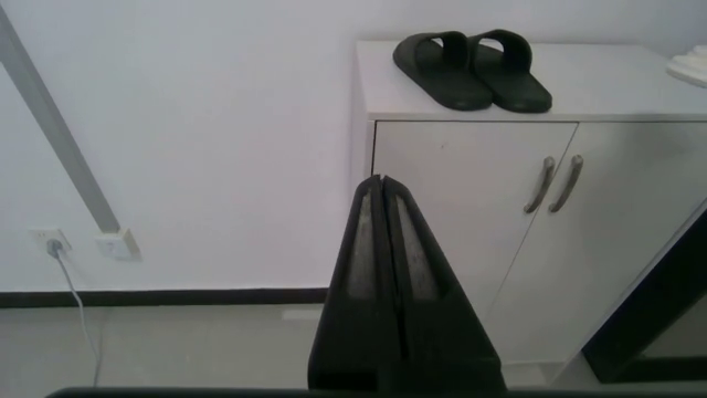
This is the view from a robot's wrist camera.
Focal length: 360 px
Q1. camera distance: the surface at column 646, row 29 less than the white cabinet at pixel column 443, row 155?
A1. Nope.

Q2. Who's farther from the camera here, the surface at column 255, row 243 or the surface at column 99, row 35?
A2. The surface at column 255, row 243.

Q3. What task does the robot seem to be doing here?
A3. It may be about to pick up or move the dark slippers, though nothing is being gripped yet.

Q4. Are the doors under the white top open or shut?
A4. Shut

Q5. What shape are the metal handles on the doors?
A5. They are slim bars that curve slightly like a bow.

Q6. What's the z-distance of the surface at column 229, row 347 from the camera?
A6. Approx. 881 millimetres.

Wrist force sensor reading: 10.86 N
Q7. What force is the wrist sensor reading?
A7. 10.86 N

Q8. depth of the surface at column 246, row 369 relative to the surface at column 305, row 52, how much more
A8. Approx. 272 millimetres.

